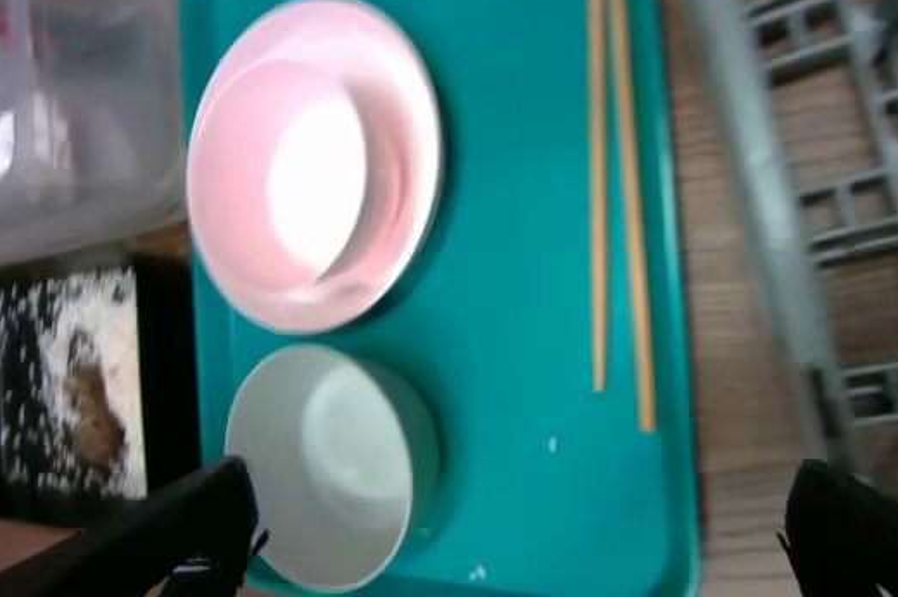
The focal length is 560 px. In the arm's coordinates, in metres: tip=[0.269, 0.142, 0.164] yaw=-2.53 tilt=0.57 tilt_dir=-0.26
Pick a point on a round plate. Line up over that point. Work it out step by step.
Round plate: at (325, 30)
Where the gripper would land: (664, 363)
Error right in the image ≈ -0.181 m
Error up in the image ≈ 0.174 m
Image right, in the arm's axes = (cos(yaw), sin(yaw)) = (cos(-2.53), sin(-2.53)) = (-0.819, -0.574)
Image up, in the arm's axes = (-sin(yaw), cos(yaw)) = (0.574, -0.819)
Move = error right · image right + error up · image up = -0.181 · (-0.819, -0.574) + 0.174 · (0.574, -0.819) = (0.248, -0.039) m
Goal = tip + move = (0.269, 0.142) + (0.248, -0.039) = (0.517, 0.103) m
Distance to move = √(0.248² + (-0.039)²) = 0.251 m
Lined up already (within 0.02 m)? 0.251 ≥ 0.02, so no
